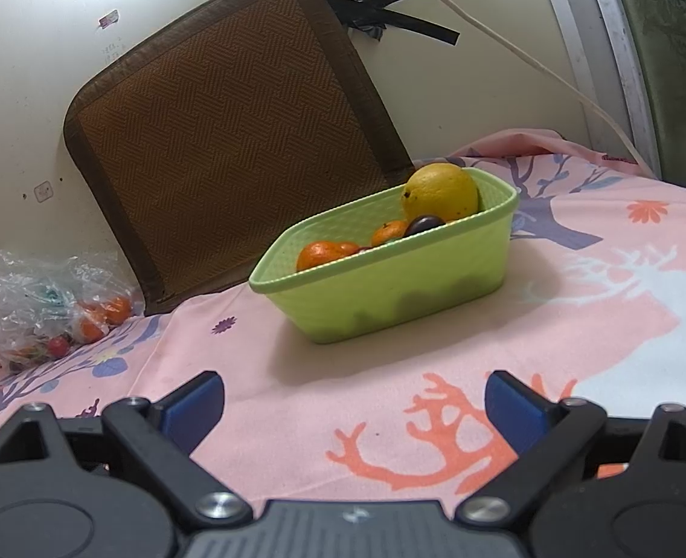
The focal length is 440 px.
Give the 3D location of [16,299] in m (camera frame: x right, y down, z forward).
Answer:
(-0.439, 0.030, 0.489)

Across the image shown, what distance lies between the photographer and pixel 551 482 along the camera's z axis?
0.204 feet

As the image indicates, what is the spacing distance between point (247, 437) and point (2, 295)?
0.521 m

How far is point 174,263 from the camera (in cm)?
55.1

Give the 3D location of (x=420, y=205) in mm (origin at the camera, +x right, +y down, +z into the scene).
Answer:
(57, -53, 324)

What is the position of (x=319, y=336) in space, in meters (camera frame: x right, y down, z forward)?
(-0.014, 0.035, 0.272)

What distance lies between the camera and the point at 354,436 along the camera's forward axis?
0.187m

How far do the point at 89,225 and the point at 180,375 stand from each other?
0.360 meters

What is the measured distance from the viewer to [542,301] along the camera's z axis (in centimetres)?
22.3

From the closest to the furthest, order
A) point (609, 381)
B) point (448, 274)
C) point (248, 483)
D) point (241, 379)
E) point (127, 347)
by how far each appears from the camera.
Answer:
point (609, 381) < point (248, 483) < point (448, 274) < point (241, 379) < point (127, 347)

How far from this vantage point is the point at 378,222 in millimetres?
385

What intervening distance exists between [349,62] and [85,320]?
1.471ft

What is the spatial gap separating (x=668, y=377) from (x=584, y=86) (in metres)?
0.483

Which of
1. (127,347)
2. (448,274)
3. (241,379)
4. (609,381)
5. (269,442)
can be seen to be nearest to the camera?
(609,381)

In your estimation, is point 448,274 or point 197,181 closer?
point 448,274

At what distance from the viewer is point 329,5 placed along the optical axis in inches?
17.90

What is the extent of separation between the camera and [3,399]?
1.338 ft

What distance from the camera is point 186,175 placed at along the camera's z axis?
0.512 meters

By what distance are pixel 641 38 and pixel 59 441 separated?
0.598 metres

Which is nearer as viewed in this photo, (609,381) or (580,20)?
(609,381)

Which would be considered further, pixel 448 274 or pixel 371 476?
pixel 448 274

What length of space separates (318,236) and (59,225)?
1.347ft

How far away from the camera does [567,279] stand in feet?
0.760
